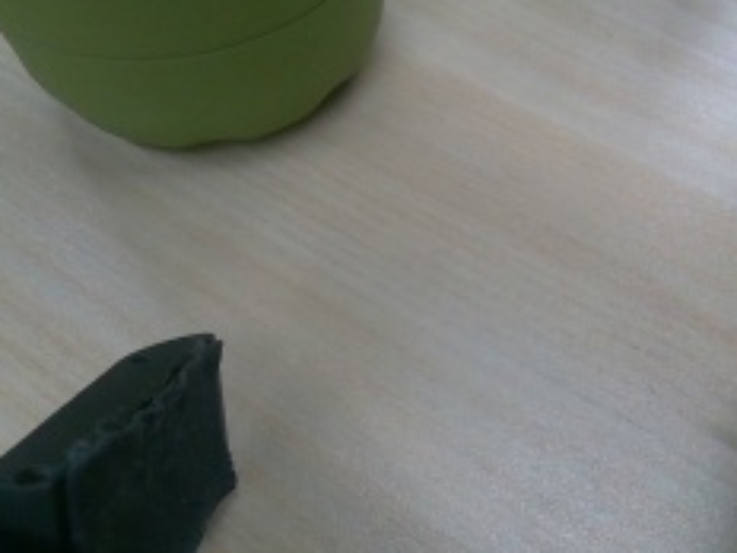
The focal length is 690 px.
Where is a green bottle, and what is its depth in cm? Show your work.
Location: (192, 39)
Edges: (11, 42), (370, 42)
Apparent span = 370 - 11 = 359 px
Actual span: about 5.9 cm
Depth = focal length * actual span / apparent span = 690 * 5.9 / 359 = 11.3 cm
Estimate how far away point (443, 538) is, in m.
0.099
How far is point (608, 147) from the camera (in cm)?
13.3
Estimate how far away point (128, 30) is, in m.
0.101
